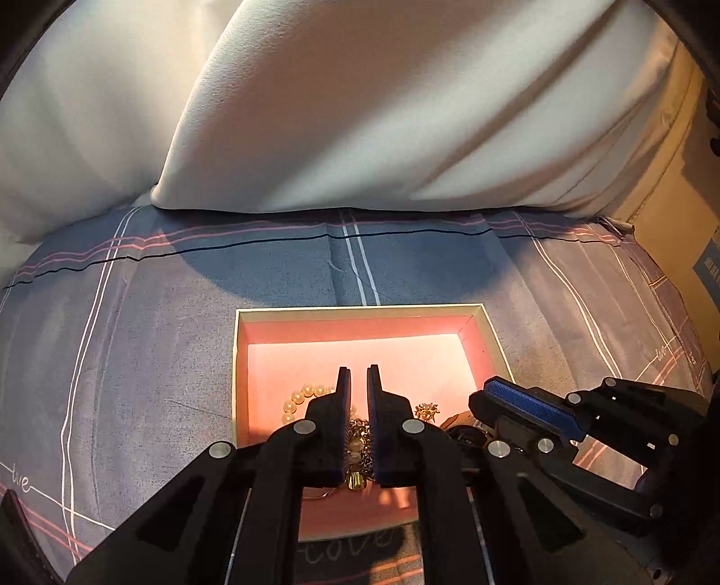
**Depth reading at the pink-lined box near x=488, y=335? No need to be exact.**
21 cm

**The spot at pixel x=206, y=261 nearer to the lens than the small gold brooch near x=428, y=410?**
no

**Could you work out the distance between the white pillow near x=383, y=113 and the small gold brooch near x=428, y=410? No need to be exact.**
22 cm

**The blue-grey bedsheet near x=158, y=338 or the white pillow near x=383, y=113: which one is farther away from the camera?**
the blue-grey bedsheet

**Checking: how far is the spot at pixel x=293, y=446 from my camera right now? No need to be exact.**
7 cm

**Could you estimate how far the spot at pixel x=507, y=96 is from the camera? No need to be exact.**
13 cm

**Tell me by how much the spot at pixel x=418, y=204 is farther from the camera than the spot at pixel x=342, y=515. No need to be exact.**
13 cm

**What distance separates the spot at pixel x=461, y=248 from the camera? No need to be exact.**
33 cm

